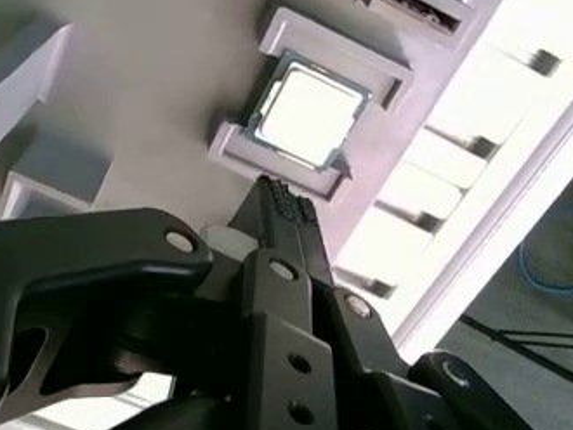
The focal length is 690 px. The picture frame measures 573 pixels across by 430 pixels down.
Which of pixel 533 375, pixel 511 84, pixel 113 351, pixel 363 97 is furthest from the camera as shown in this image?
pixel 533 375

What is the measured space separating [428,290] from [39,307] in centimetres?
26.5

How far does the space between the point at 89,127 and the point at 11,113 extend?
56 millimetres

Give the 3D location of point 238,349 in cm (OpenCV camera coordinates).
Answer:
(-0.7, 1.9, 9.8)

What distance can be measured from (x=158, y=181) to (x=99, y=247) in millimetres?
193

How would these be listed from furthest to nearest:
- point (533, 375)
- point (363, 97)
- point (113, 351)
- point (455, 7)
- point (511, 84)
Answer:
point (533, 375), point (511, 84), point (363, 97), point (455, 7), point (113, 351)

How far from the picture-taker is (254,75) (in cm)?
27.2

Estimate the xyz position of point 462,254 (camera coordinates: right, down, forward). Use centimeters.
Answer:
(8.1, 1.9, 32.5)

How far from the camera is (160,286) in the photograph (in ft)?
0.349

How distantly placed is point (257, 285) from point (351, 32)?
0.177 m

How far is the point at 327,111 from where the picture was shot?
0.267m

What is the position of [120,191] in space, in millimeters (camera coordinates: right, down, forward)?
(-72, -10, 293)

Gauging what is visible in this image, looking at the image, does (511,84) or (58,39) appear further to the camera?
(511,84)

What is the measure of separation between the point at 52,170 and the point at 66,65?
4.3 centimetres

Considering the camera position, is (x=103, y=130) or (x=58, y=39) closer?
(x=58, y=39)

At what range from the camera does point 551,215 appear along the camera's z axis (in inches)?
51.41

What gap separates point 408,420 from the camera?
0.301ft

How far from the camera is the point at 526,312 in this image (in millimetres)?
1412

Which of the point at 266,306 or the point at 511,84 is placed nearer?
the point at 266,306

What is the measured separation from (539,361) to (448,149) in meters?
1.007

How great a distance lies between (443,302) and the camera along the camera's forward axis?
33.5 cm

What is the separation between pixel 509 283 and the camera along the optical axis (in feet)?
4.515

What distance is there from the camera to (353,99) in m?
0.266
